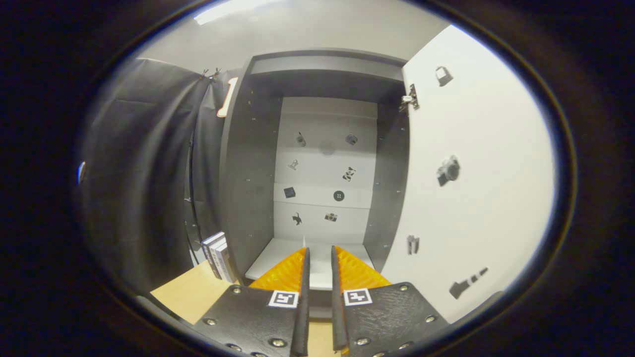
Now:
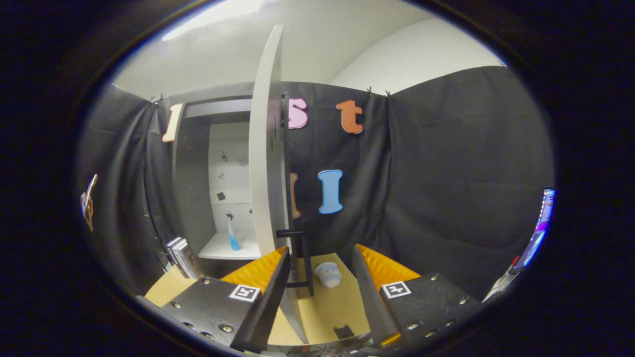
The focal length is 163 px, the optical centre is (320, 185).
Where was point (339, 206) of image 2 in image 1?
hidden
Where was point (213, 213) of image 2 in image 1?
[274, 213]
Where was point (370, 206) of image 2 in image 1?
hidden
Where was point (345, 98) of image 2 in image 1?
hidden
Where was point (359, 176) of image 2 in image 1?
hidden
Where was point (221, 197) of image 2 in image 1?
[289, 194]
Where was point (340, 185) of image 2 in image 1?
hidden
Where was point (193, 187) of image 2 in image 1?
[251, 178]
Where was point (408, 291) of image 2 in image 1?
on the gripper
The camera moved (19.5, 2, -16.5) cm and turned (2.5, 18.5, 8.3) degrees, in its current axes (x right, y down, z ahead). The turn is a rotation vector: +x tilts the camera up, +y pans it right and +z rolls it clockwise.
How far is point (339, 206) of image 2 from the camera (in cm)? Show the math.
In image 1: hidden, so can't triangulate
Depth by eye: about 108.1 cm
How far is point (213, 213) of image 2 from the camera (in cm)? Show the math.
In image 1: (274, 213)
Lens distortion: too large to triangulate
Depth by eye: about 64.7 cm
